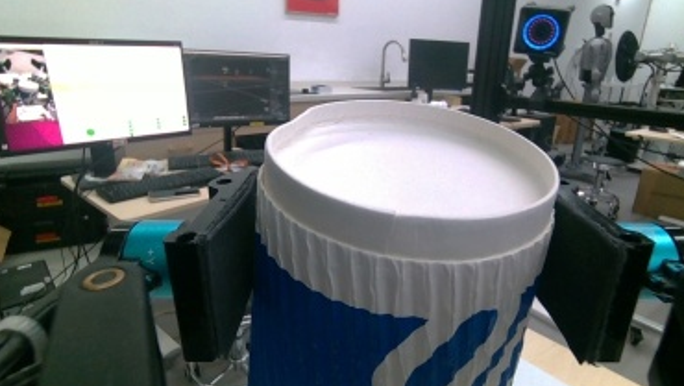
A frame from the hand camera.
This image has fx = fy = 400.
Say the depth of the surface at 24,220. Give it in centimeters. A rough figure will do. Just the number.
222

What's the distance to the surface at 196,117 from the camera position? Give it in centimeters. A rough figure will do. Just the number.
172

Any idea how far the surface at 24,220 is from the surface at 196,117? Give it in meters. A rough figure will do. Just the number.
1.31

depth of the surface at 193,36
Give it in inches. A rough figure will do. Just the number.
105

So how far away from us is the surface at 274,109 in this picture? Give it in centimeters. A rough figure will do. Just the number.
189

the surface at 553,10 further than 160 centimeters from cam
No.

